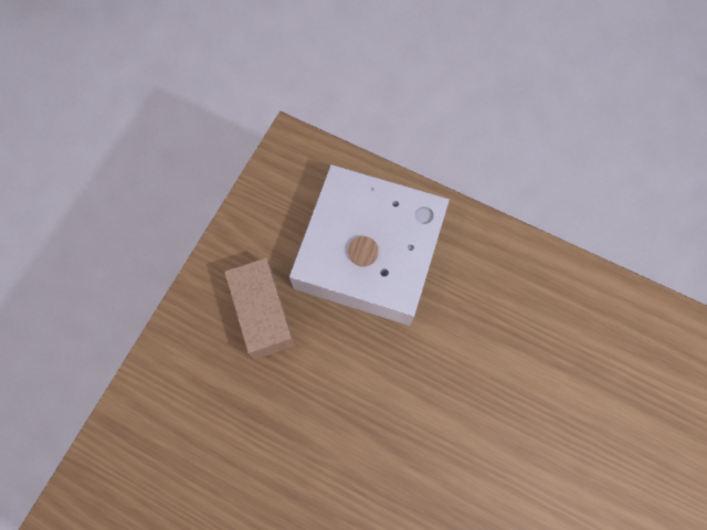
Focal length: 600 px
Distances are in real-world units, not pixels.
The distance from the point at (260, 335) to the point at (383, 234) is 23.7 centimetres.
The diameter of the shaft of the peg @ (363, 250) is 4.5 centimetres.
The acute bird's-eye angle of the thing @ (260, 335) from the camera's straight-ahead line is 18°.
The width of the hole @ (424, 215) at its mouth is 2.9 centimetres.
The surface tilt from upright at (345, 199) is 90°.
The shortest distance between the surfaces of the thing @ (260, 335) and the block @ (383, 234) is 2.4 centimetres.
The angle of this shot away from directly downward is 17°.
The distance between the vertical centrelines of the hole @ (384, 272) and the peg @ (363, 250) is 4.5 centimetres.
